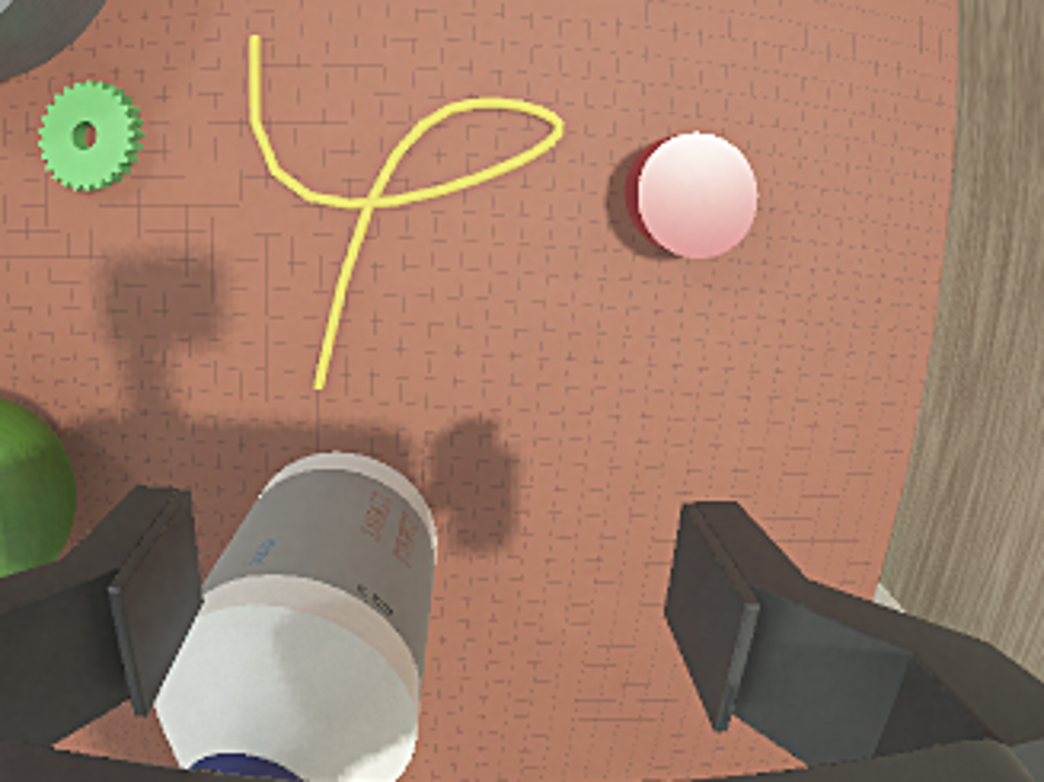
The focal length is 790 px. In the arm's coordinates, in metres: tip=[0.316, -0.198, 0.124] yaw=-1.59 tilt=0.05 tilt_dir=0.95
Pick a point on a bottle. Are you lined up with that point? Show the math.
Bottle: pixel (311, 633)
Spot straight below the gripper: (454, 378)
Offset right in the picture ≈ -0.026 m
Offset up in the picture ≈ -0.031 m
Picture right, in the arm's axes = (cos(yaw), sin(yaw)) = (cos(-1.59), sin(-1.59)) = (-0.019, -1.000)
Picture up, in the arm's axes = (-sin(yaw), cos(yaw)) = (1.000, -0.019)
Move = offset right × picture right + offset up × picture up = -0.026 × (-0.019, -1.000) + (-0.031) × (1.000, -0.019) = (-0.031, 0.027) m
New position = tip + move = (0.316, -0.198) + (-0.031, 0.027) = (0.285, -0.171) m
Length of the move = √((-0.031)² + 0.027²) = 0.041 m
Lined up (within 0.02 m)? 0.041 ≥ 0.02, so no
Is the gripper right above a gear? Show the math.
Gear: pixel (110, 135)
Spot straight below the gripper: (454, 378)
Offset right in the picture ≈ -0.109 m
Offset up in the picture ≈ 0.076 m
Picture right, in the arm's axes = (cos(yaw), sin(yaw)) = (cos(-1.59), sin(-1.59)) = (-0.019, -1.000)
Picture up, in the arm's axes = (-sin(yaw), cos(yaw)) = (1.000, -0.019)
Move = offset right × picture right + offset up × picture up = -0.109 × (-0.019, -1.000) + 0.076 × (1.000, -0.019) = (0.078, 0.108) m
New position = tip + move = (0.316, -0.198) + (0.078, 0.108) = (0.394, -0.090) m
Length of the move = √(0.078² + 0.108²) = 0.133 m
Lined up (within 0.02 m)? 0.133 ≥ 0.02, so no
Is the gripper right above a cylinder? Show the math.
Cylinder: pixel (691, 196)
Spot straight below the gripper: (454, 378)
Offset right in the picture ≈ 0.065 m
Offset up in the picture ≈ 0.061 m
Picture right, in the arm's axes = (cos(yaw), sin(yaw)) = (cos(-1.59), sin(-1.59)) = (-0.019, -1.000)
Picture up, in the arm's axes = (-sin(yaw), cos(yaw)) = (1.000, -0.019)
Move = offset right × picture right + offset up × picture up = 0.065 × (-0.019, -1.000) + 0.061 × (1.000, -0.019) = (0.060, -0.066) m
New position = tip + move = (0.316, -0.198) + (0.060, -0.066) = (0.376, -0.264) m
Length of the move = √(0.060² + (-0.066)²) = 0.089 m
Lined up (within 0.02 m)? 0.089 ≥ 0.02, so no
